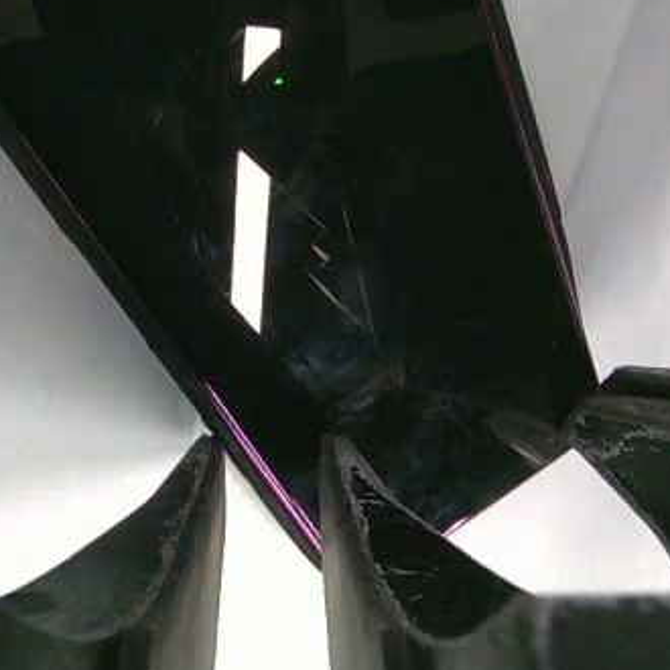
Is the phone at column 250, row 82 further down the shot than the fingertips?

no

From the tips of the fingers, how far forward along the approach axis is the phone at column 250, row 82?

roughly 1.1 in

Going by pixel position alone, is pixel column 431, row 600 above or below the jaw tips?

below

